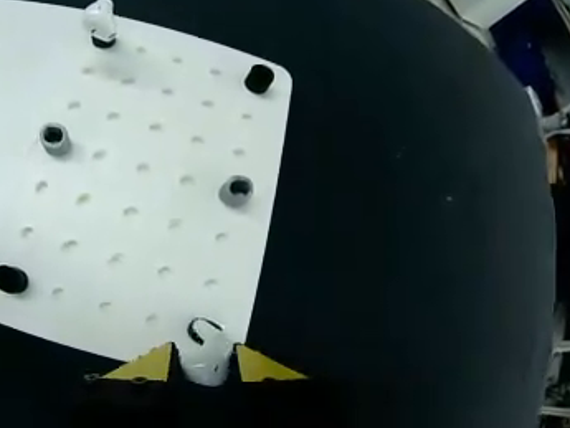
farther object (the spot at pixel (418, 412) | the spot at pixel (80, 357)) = spot at pixel (418, 412)
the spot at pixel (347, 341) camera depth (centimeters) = 17.2
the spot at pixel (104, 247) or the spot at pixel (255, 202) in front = spot at pixel (104, 247)
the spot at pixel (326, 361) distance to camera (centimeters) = 16.5
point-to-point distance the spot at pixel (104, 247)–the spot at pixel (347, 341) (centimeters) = 12.7
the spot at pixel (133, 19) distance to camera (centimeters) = 15.7
